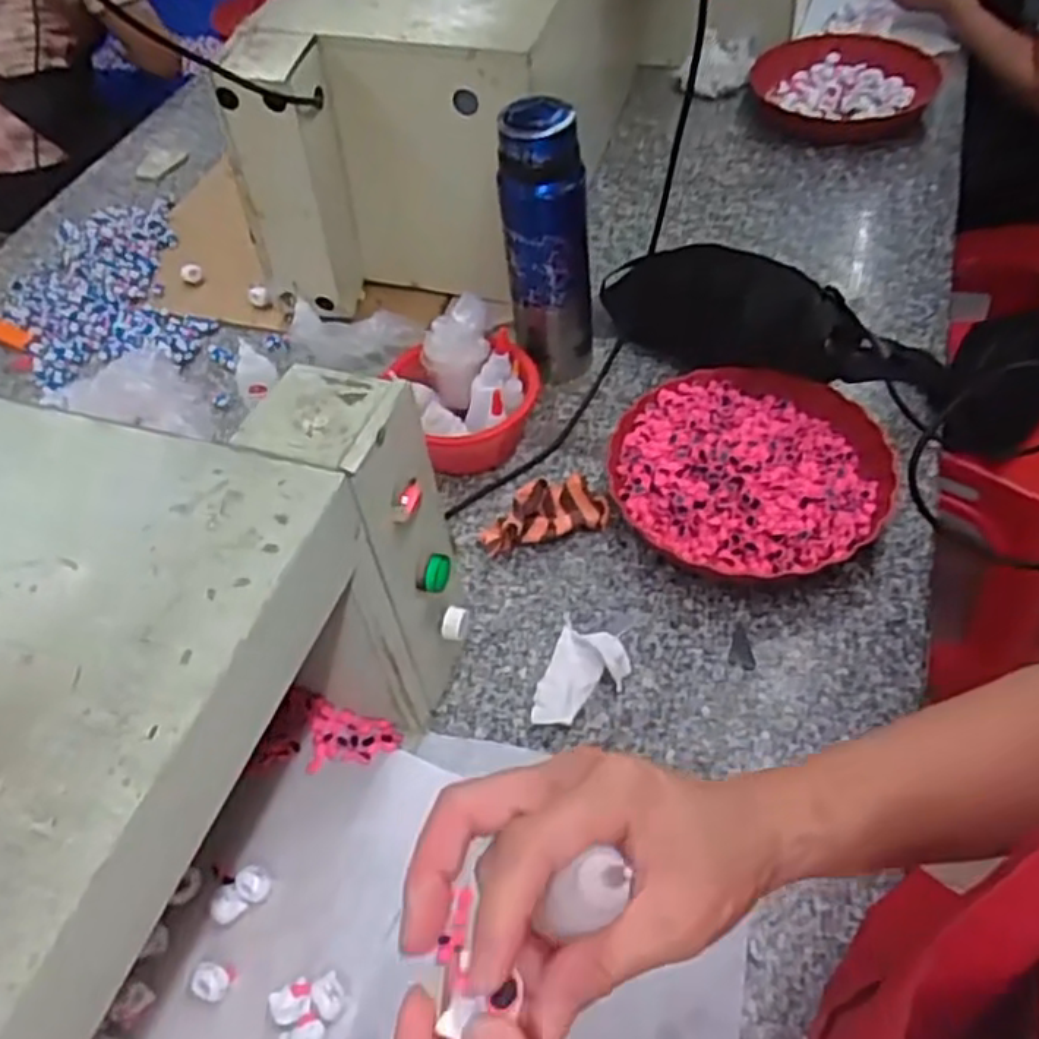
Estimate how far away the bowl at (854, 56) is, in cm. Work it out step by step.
Edge pixels: (748, 84), (940, 84)
True size ≈ 26.5 cm
Apparent size = 940 − 748 = 192 px
Focal length ≈ 920 px
Distance = focal length × true size ÷ apparent size = 920 × 26.5 ÷ 192 = 127.0 cm
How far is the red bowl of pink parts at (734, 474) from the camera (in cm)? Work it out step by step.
Edge pixels: (608, 474), (896, 474)
True size ≈ 26.2 cm
Apparent size = 896 − 608 = 288 px
Distance = focal length × true size ÷ apparent size = 920 × 26.2 ÷ 288 = 83.7 cm
